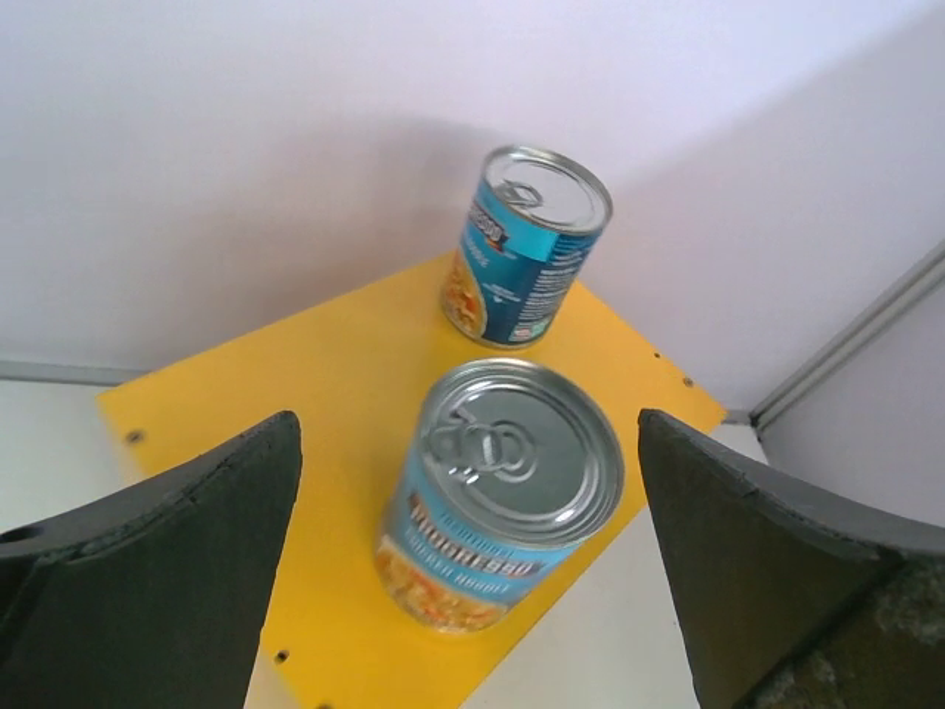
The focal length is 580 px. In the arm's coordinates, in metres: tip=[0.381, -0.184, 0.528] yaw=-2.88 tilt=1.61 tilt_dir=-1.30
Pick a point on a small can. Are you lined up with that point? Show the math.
Small can: at (513, 468)
Going straight down, the gripper lands at: (371, 627)
Gap right in the picture ≈ 0.036 m
Gap up in the picture ≈ 0.031 m
Picture right, in the arm's axes = (cos(yaw), sin(yaw)) = (cos(-2.88), sin(-2.88)) = (-0.966, -0.259)
Picture up, in the arm's axes = (-sin(yaw), cos(yaw)) = (0.259, -0.966)
Move = gap right · picture right + gap up · picture up = 0.036 · (-0.966, -0.259) + 0.031 · (0.259, -0.966) = (-0.027, -0.039) m
Goal = tip + move = (0.381, -0.184) + (-0.027, -0.039) = (0.354, -0.223) m
Length of the move = √((-0.027)² + (-0.039)²) = 0.047 m
Lined up (within 0.02 m)? 0.047 ≥ 0.02, so no
